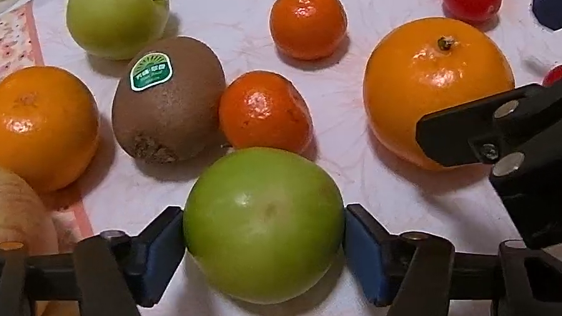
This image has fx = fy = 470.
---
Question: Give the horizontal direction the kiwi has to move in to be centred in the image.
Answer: right

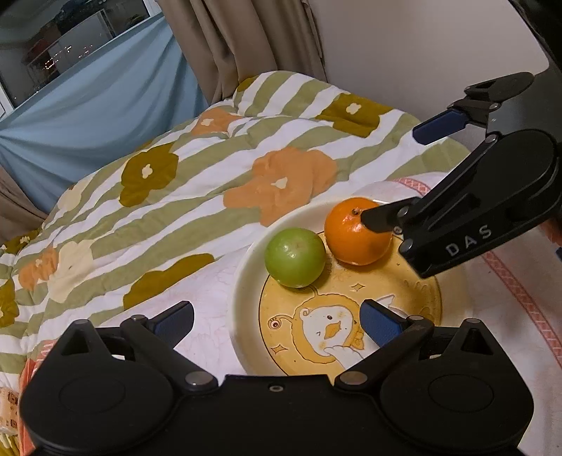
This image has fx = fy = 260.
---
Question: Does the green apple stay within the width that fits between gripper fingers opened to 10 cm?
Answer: yep

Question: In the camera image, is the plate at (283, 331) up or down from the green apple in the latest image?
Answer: down

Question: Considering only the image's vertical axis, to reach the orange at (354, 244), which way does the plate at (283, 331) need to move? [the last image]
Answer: up

